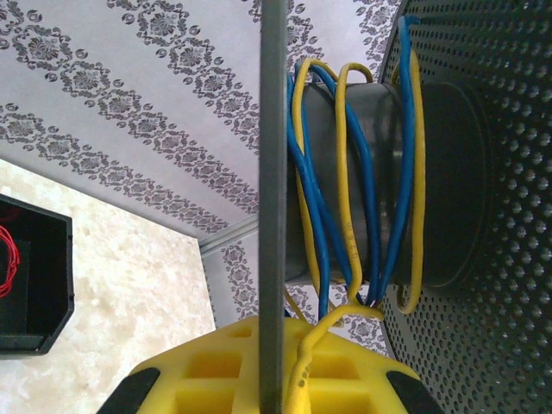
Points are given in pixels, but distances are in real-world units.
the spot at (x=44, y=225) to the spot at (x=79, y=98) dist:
188 millimeters.
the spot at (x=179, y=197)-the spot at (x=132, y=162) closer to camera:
The spot at (x=132, y=162).
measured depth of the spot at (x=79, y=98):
482 millimeters.
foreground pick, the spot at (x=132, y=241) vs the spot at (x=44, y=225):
The spot at (x=44, y=225).
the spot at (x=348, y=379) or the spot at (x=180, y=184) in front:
The spot at (x=348, y=379).
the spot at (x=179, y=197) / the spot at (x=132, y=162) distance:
167 millimeters.
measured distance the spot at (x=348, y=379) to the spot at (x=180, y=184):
700 millimeters.
